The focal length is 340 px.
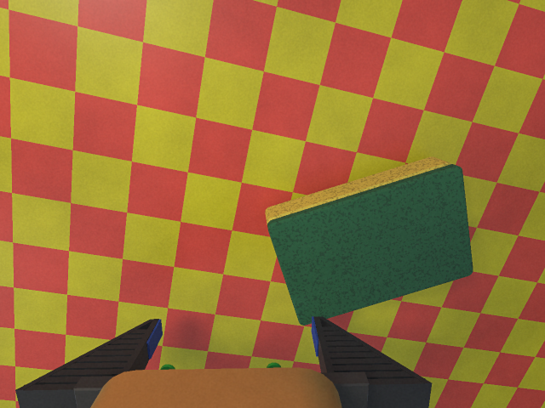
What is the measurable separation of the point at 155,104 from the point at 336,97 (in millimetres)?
82

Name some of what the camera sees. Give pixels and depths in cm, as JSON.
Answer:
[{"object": "sponge", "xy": [373, 239], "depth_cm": 15.3}]

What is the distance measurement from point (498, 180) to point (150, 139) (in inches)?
6.93

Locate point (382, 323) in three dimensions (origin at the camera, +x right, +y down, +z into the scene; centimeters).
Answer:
(6.5, 7.1, 20.0)

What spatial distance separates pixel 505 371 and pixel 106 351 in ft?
0.79

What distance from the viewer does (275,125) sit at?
0.16 m

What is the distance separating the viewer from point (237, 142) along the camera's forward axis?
158 millimetres

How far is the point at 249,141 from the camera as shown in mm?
159

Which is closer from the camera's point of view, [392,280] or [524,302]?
[392,280]

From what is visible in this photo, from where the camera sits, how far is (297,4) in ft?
0.47

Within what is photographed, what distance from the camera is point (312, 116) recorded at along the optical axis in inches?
6.19

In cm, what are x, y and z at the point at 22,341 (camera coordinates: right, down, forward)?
(-13.7, 7.5, 18.4)

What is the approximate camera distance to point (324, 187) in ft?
0.56

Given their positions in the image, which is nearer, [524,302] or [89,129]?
[89,129]

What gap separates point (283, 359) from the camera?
20.3 cm

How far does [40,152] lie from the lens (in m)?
0.15

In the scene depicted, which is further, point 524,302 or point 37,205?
point 524,302
